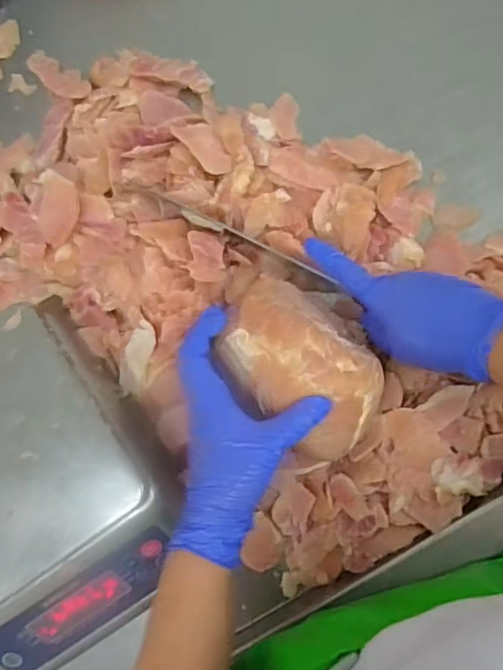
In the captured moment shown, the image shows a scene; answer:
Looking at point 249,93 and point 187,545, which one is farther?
point 249,93

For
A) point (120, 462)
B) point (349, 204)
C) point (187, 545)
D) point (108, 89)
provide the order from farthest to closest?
point (108, 89)
point (349, 204)
point (120, 462)
point (187, 545)

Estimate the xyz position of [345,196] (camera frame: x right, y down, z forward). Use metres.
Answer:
(0.083, -0.122, 0.531)

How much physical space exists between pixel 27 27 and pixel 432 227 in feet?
1.538

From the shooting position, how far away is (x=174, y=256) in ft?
1.700

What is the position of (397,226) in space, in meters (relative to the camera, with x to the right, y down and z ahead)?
(0.128, -0.095, 0.526)

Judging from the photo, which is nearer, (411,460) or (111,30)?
(411,460)

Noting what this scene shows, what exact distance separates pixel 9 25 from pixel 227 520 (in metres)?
0.563

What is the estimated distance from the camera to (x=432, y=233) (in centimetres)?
54.3

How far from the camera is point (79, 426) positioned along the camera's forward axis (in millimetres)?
448

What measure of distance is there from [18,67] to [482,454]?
59.1 cm

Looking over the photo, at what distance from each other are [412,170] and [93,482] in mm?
388

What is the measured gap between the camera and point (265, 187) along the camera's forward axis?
547 millimetres

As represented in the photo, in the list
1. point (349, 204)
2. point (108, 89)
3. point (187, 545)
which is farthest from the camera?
point (108, 89)

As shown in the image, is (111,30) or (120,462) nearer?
(120,462)

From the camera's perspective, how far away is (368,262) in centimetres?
53.2

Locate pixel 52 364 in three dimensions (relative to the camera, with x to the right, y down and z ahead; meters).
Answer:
(-0.152, 0.023, 0.449)

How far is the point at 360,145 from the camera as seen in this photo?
21.86 inches

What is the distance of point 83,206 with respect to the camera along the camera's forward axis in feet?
1.762

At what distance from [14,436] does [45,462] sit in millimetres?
31

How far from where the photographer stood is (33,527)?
440mm

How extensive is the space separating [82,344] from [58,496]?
133mm

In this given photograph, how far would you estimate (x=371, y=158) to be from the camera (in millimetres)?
549
